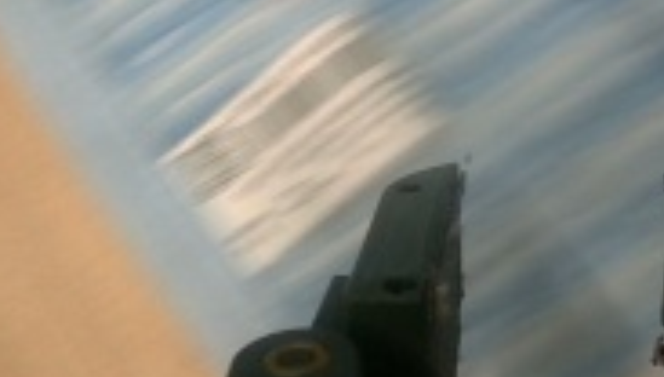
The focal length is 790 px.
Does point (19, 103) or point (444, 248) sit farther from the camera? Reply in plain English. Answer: Looks like point (19, 103).
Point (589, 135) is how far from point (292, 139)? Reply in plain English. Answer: roughly 5.4 centimetres
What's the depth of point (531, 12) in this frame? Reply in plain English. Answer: Approximately 14.5 centimetres.
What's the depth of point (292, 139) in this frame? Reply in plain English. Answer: I'd estimate 14.7 centimetres.
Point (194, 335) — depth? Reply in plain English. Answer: Point (194, 335) sits about 14.2 centimetres away.
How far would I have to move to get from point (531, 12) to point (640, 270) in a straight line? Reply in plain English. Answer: Around 5.2 centimetres, point to point.
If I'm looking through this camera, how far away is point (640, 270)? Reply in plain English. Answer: Close to 13.3 centimetres.
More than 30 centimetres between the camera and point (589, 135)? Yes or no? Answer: No
